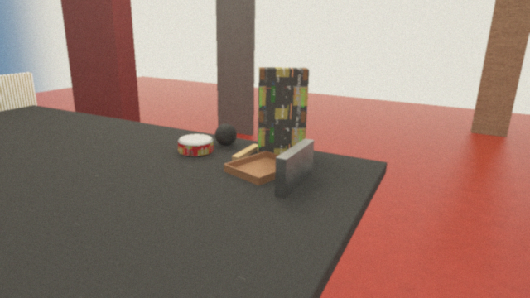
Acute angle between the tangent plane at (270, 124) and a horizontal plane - 90°
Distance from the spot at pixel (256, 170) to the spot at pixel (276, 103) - 16.9 cm
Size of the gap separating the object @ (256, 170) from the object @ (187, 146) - 10.3 cm
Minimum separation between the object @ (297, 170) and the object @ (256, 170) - 1.7 cm
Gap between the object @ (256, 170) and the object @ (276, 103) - 1.2 cm
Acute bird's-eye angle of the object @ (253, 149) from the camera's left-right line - 64°
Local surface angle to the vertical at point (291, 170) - 0°
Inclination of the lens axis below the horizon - 18°
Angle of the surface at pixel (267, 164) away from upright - 90°
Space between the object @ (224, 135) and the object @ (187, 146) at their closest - 2.1 cm
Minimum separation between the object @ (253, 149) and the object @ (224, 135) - 4.8 cm
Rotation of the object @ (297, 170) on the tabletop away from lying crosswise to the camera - 63°
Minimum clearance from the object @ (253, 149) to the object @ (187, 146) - 6.5 cm
